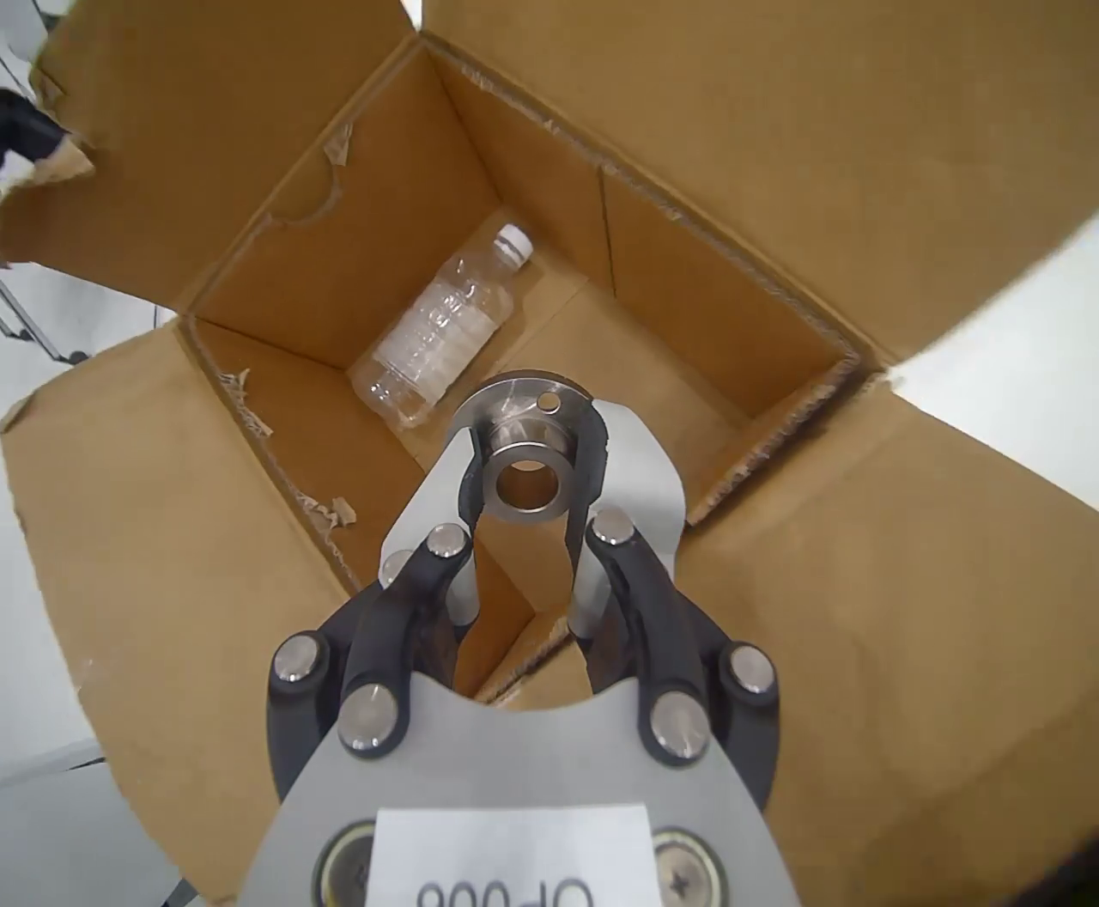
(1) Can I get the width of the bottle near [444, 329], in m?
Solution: I'd put it at 0.062m.
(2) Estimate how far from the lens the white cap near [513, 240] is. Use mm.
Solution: I'd say 319mm.
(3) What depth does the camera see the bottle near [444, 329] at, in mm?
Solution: 322mm from the camera.
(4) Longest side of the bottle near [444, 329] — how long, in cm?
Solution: My estimate is 18.4cm.
